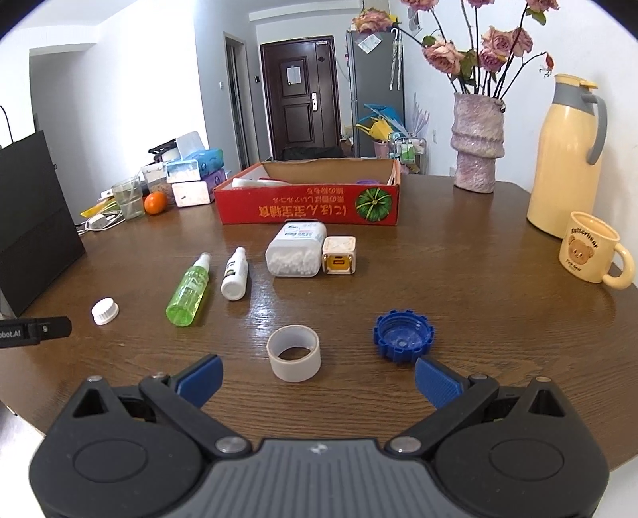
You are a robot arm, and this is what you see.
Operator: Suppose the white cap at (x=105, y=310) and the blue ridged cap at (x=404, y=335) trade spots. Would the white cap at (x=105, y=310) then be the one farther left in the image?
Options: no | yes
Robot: no
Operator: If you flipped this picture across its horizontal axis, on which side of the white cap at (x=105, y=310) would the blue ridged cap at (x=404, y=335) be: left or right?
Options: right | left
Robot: right
